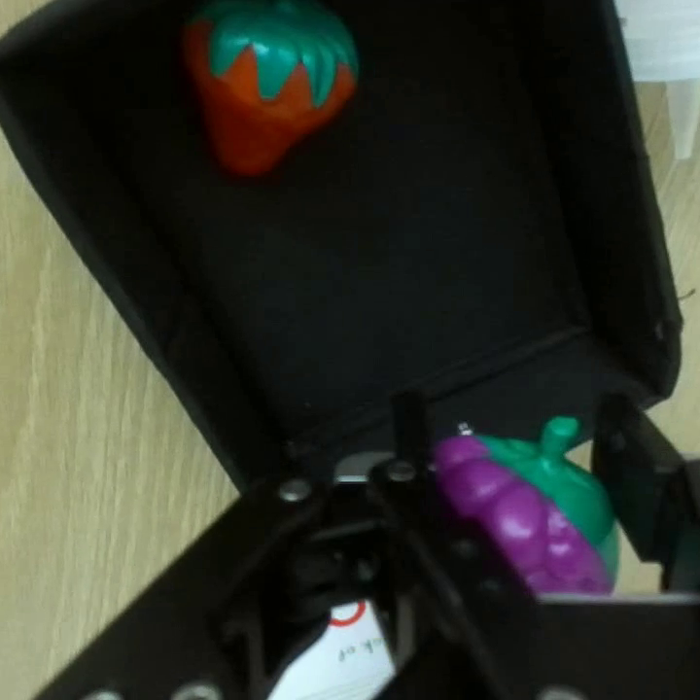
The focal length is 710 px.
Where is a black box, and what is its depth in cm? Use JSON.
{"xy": [434, 263], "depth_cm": 25.4}
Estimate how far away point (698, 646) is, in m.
0.088
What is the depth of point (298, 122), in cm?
18.9
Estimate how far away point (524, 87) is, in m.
0.231
